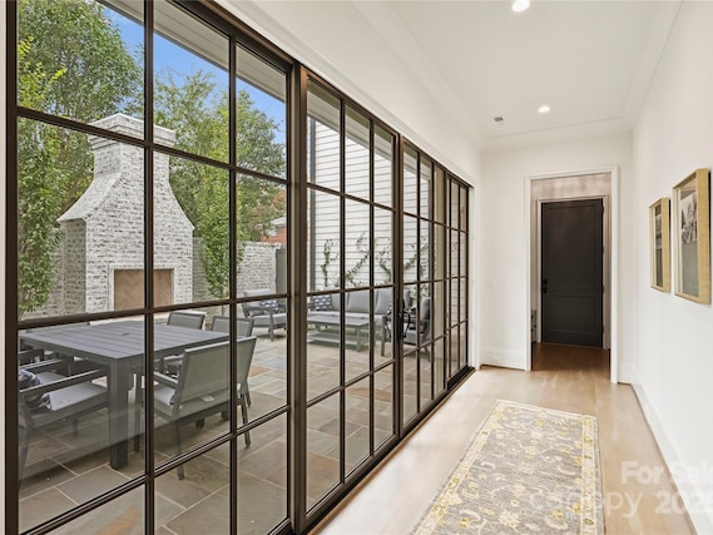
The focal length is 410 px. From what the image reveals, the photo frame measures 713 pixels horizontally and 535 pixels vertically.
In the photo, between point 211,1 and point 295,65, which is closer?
point 211,1

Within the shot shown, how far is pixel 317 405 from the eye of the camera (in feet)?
6.58

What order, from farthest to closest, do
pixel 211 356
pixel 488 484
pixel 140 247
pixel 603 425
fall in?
pixel 603 425 → pixel 488 484 → pixel 211 356 → pixel 140 247

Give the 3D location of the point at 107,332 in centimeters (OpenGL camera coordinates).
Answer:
(-69, -18, -114)

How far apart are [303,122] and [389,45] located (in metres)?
1.05

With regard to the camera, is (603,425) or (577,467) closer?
(577,467)

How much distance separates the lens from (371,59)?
2.31 metres

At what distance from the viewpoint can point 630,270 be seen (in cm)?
429

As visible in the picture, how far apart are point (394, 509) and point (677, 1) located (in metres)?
3.05

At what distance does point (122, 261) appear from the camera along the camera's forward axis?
1.17m

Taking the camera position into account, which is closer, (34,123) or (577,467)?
(34,123)

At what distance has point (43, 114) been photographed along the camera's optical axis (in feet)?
3.24

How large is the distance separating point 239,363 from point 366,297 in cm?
102

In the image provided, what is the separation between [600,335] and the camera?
610 cm

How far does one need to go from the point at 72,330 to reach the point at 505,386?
3934mm

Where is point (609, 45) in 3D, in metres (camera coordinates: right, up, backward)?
(1.68, 1.48, -2.78)

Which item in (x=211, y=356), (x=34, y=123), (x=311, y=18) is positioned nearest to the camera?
(x=34, y=123)

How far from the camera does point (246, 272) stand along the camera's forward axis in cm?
162

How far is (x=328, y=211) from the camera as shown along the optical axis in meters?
2.09

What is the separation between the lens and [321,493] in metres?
2.04

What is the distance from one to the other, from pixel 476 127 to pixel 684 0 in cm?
221

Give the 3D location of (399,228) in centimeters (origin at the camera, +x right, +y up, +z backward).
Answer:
(29, 26, -278)

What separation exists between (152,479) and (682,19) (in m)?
3.27
